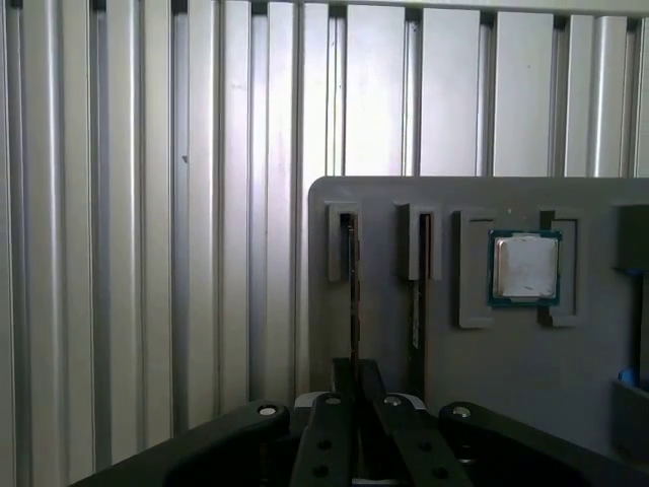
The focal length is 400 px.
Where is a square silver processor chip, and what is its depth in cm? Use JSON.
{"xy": [525, 258], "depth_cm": 19.1}
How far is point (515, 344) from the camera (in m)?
0.205
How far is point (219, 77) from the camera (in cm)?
20.0
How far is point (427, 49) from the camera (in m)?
0.204
